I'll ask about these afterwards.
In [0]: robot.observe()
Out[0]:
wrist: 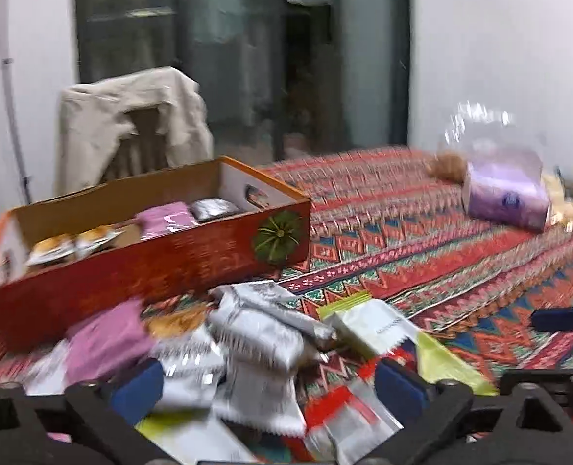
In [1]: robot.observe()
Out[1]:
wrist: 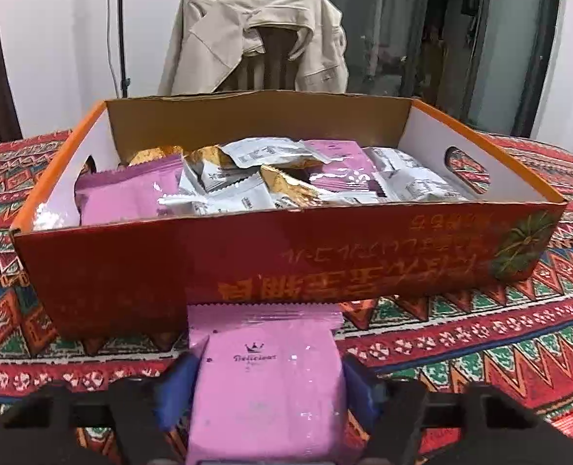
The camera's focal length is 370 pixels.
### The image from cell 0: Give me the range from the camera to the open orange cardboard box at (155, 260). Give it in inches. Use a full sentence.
The depth of the open orange cardboard box at (155, 260) is 11.6 inches.

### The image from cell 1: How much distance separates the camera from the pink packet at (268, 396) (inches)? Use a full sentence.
In camera coordinates, the pink packet at (268, 396) has a depth of 4.8 inches.

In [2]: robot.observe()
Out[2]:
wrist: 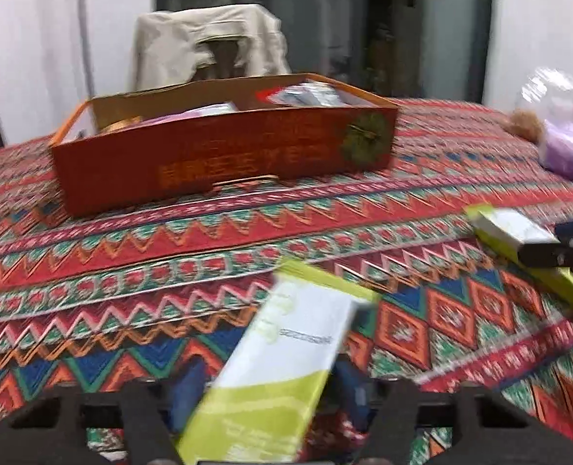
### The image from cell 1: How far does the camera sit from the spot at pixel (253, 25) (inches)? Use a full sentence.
The camera is separated from the spot at pixel (253, 25) by 37.5 inches.

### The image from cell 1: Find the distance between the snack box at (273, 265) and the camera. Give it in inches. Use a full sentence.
The camera is separated from the snack box at (273, 265) by 6.3 inches.

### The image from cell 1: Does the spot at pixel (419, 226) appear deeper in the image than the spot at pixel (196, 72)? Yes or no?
No

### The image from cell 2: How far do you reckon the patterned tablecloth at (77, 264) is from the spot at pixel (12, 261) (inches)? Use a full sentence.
The distance separating the patterned tablecloth at (77, 264) and the spot at pixel (12, 261) is roughly 2.7 inches.

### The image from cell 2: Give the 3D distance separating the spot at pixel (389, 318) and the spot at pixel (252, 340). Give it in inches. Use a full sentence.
As the crow flies, the spot at pixel (389, 318) to the spot at pixel (252, 340) is 3.2 inches.

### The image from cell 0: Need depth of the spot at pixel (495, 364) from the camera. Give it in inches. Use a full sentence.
The depth of the spot at pixel (495, 364) is 9.5 inches.

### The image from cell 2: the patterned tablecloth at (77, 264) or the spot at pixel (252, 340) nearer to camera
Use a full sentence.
Of the patterned tablecloth at (77, 264) and the spot at pixel (252, 340), the one in front from the camera's view is the spot at pixel (252, 340).

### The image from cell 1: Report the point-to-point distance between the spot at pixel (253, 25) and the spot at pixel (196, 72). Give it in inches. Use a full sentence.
Measured in 3D, the distance from the spot at pixel (253, 25) to the spot at pixel (196, 72) is 8.5 inches.

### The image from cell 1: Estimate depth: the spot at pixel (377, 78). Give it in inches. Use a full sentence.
The distance between the camera and the spot at pixel (377, 78) comes out to 86.0 inches.

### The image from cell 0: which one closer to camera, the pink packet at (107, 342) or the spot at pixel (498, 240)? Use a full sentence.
Of the two, the pink packet at (107, 342) and the spot at pixel (498, 240), the one nearest the camera is the pink packet at (107, 342).

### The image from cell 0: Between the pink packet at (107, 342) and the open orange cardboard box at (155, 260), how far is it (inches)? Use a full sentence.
A string stretched from the open orange cardboard box at (155, 260) to the pink packet at (107, 342) would measure 3.3 inches.

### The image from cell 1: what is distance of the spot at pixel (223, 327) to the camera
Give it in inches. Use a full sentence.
Measured from the camera, the spot at pixel (223, 327) is 6.2 inches away.

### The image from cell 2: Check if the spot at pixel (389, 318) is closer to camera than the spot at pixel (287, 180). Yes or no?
Yes

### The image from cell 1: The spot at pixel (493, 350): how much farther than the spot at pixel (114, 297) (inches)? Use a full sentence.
The camera's distance to the spot at pixel (493, 350) is greater than its distance to the spot at pixel (114, 297) by 1.1 inches.

